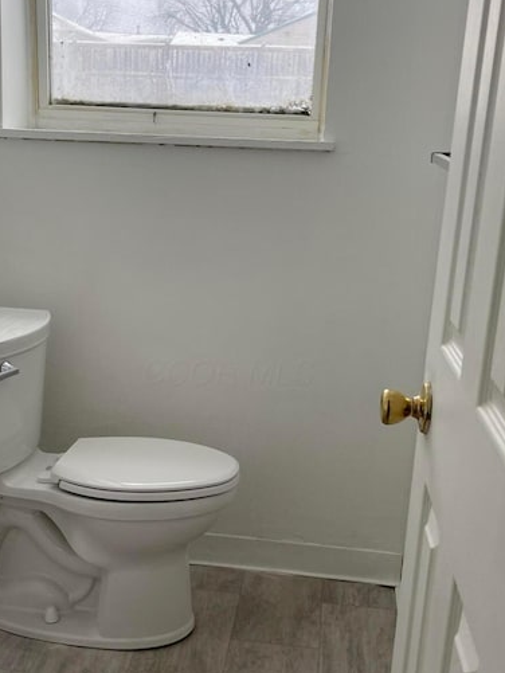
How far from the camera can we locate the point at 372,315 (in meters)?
2.38

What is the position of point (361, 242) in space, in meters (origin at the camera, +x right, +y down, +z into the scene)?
(0.30, -0.25, 2.34)

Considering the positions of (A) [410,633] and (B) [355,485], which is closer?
(A) [410,633]

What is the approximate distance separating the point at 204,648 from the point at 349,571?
569 mm

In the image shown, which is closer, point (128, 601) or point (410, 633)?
point (410, 633)

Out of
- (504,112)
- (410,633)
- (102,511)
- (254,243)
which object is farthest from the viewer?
(254,243)

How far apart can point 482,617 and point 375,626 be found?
1.69 m

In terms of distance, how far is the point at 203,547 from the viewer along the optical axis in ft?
8.42

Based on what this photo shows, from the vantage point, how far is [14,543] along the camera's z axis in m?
2.22

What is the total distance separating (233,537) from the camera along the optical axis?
8.39ft

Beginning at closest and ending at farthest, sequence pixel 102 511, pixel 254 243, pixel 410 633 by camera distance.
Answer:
pixel 410 633, pixel 102 511, pixel 254 243

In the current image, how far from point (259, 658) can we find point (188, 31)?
1690 mm

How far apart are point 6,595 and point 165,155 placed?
125cm

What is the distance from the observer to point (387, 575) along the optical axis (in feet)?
8.27

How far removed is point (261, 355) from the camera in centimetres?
243

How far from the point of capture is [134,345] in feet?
8.09

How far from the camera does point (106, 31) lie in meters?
2.45

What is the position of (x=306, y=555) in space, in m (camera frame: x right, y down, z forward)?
(0.16, 0.66, 2.55)

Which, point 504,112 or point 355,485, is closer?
point 504,112

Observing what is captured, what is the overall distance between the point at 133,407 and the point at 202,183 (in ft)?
2.22

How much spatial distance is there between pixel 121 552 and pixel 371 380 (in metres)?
0.84

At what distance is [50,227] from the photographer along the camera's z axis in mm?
2414

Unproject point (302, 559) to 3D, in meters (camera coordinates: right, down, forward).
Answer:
(0.15, 0.67, 2.55)
